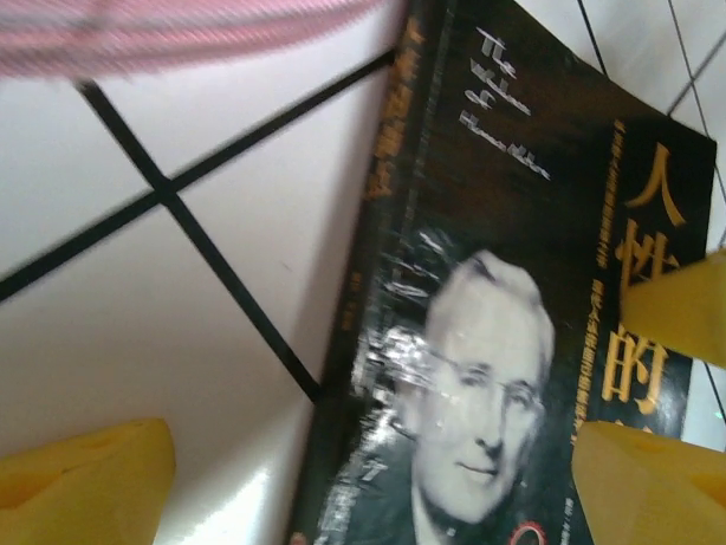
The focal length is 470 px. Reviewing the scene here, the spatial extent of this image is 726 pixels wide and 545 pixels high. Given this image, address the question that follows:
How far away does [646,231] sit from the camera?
18.1 cm

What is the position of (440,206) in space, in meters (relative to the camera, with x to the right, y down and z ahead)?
(0.022, -0.019, 0.131)

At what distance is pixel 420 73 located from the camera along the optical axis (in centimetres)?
13.1

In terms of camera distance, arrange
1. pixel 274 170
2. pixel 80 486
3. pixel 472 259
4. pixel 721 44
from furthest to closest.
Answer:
1. pixel 721 44
2. pixel 472 259
3. pixel 274 170
4. pixel 80 486

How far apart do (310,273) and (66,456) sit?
6.3 cm

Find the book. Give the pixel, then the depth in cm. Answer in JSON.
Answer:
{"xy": [486, 343], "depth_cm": 13.8}

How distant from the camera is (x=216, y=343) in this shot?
0.103 meters

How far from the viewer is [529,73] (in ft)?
0.508

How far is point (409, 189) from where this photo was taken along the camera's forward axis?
0.126 meters

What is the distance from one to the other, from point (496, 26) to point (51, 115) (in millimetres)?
128

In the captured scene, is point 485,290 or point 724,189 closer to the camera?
point 485,290

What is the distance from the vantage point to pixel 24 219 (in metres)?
0.084

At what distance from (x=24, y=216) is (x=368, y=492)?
0.094m

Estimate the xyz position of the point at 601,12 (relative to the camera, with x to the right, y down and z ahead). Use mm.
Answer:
(110, -120, 214)

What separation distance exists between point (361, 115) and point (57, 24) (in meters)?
0.071

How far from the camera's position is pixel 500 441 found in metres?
0.139

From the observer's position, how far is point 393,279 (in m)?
0.121

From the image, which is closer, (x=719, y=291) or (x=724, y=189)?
(x=719, y=291)
